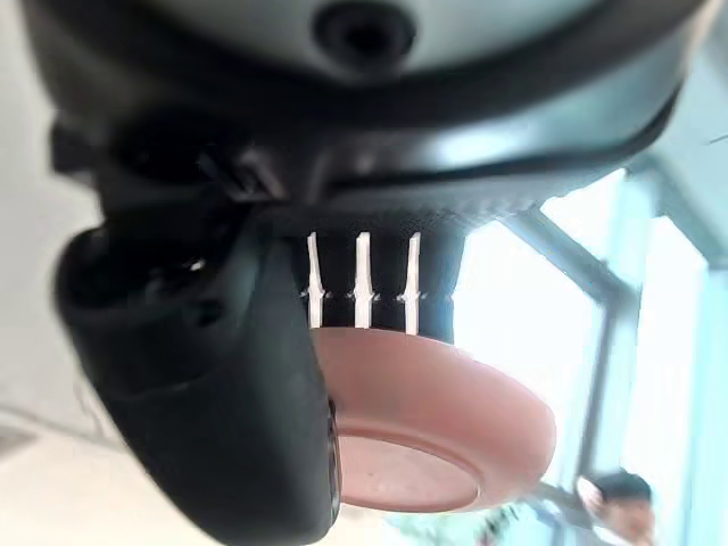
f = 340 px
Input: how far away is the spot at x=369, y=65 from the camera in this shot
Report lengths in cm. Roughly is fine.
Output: Looks like 4 centimetres.
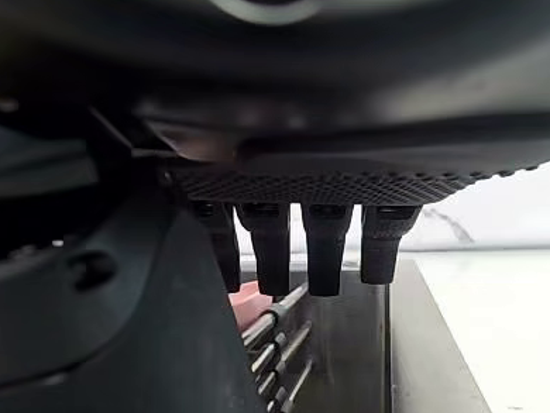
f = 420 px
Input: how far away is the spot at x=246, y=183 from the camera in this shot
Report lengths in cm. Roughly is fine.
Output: Looks like 8 centimetres.
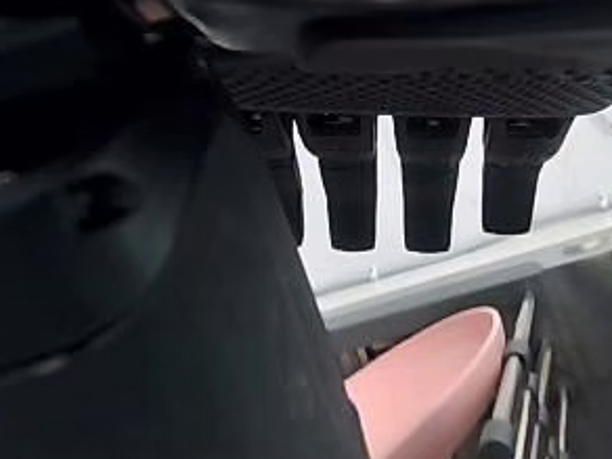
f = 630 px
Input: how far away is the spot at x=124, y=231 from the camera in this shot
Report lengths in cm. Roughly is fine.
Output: Looks like 6 centimetres.
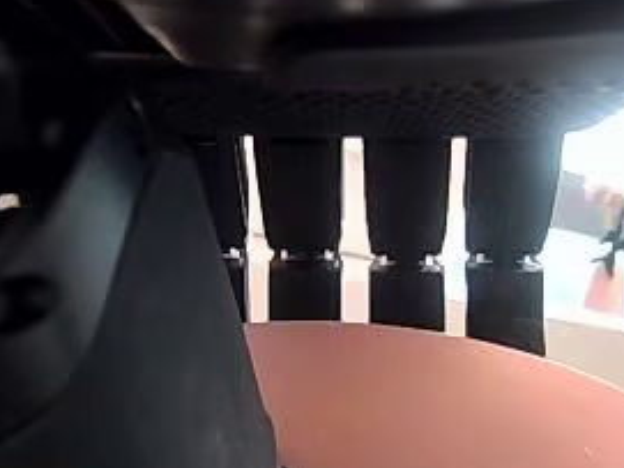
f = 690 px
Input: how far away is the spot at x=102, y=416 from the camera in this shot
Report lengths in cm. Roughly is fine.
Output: Looks like 6 centimetres.
